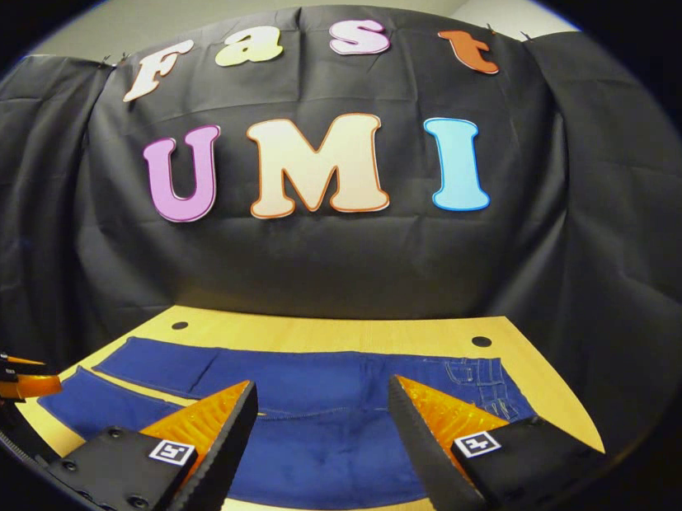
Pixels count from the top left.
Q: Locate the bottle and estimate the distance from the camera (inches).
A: No bottle in view, so I can't say.
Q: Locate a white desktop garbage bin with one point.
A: I can't see the white desktop garbage bin here.
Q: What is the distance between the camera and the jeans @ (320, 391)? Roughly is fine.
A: around 17 inches
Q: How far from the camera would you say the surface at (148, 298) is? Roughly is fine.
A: around 30 inches
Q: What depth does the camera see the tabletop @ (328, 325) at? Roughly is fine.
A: around 28 inches
